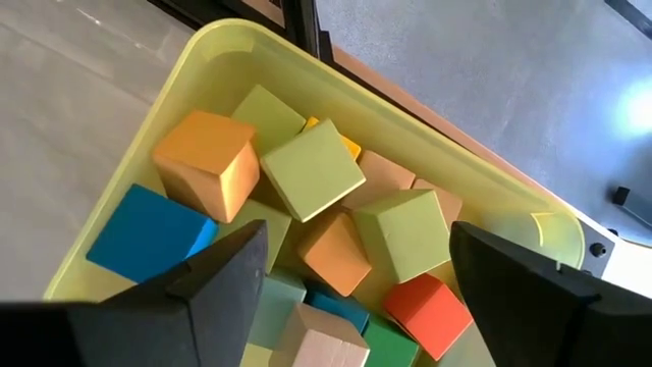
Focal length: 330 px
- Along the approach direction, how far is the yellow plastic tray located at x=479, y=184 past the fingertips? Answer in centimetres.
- About 4.9 centimetres, forward only.
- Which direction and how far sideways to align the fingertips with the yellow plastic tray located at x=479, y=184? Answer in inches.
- Close to 2.4 inches to the right.
